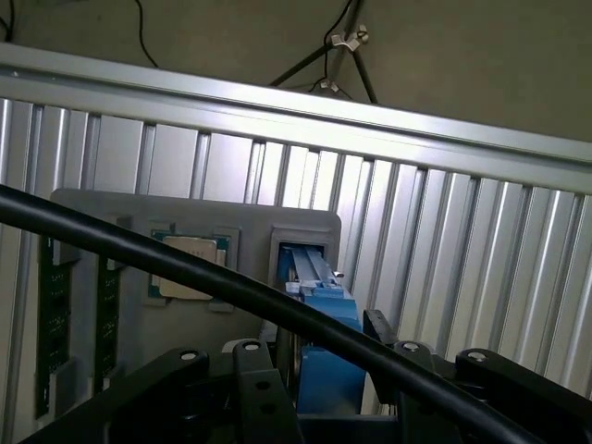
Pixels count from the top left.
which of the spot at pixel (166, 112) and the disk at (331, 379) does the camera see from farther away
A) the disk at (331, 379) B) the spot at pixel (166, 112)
B) the spot at pixel (166, 112)

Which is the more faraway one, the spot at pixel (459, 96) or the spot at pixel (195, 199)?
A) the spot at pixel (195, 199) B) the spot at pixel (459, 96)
B) the spot at pixel (459, 96)

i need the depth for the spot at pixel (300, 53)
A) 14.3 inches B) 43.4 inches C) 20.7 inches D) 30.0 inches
B) 43.4 inches

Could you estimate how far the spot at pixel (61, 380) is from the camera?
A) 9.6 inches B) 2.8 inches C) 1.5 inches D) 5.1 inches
A) 9.6 inches

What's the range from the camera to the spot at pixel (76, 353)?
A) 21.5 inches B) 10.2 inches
B) 10.2 inches

